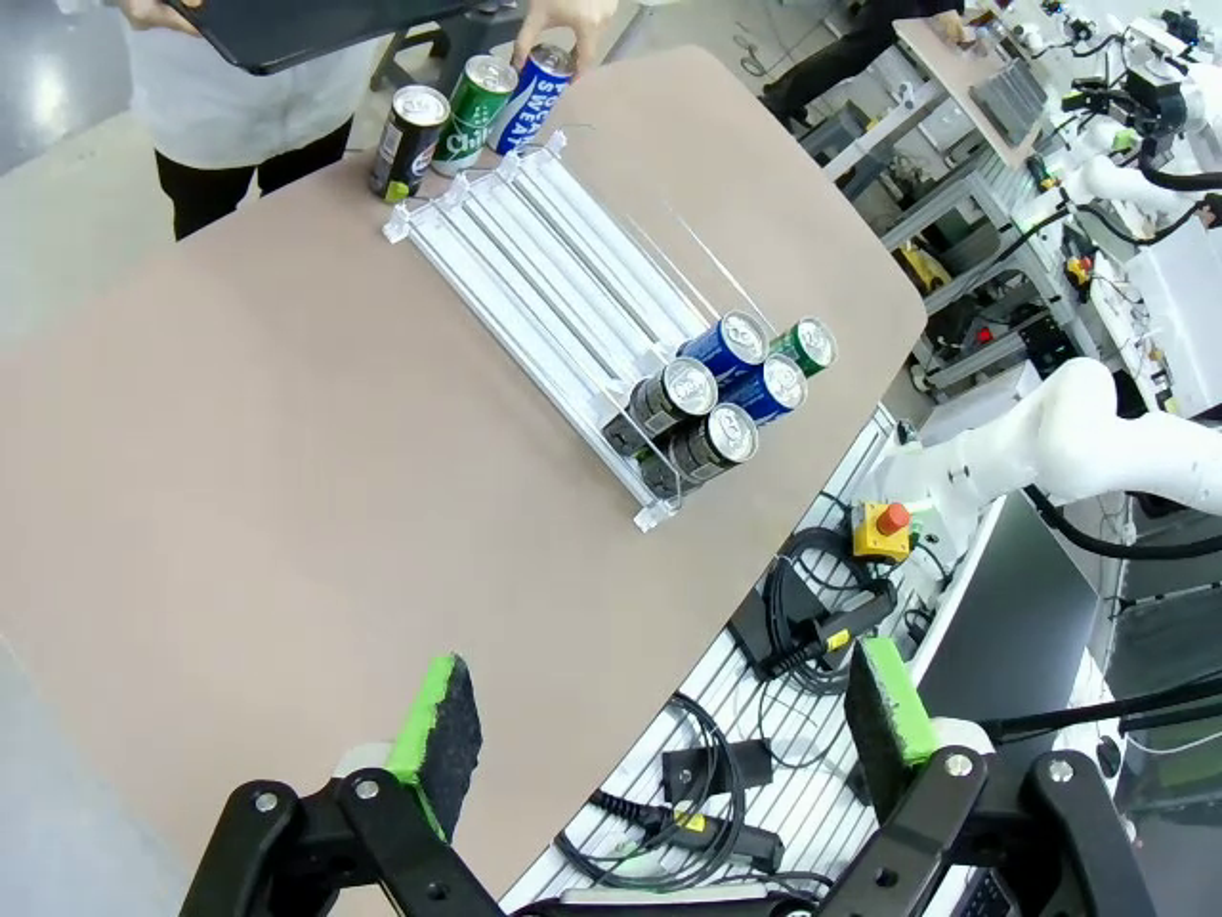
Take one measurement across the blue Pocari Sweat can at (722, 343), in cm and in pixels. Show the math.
Real size ~ 5.0 cm
Opposite edges: (710, 327), (743, 373)
Size in pixels = sqrt((743 - 710)**2 + (373 - 327)**2) = 57 px
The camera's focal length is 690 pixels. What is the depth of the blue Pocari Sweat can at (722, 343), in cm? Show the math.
Distance = focal length * real size / size in pixels = 690 * 5.0 / 57 = 60.5 cm
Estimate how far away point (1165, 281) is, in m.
1.947
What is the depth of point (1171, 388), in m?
2.018
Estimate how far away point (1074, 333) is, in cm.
196.4
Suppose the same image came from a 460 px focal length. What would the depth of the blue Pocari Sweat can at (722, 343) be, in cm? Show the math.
Distance = focal length * real size / size in pixels = 460 * 5.0 / 57 = 40.4 cm
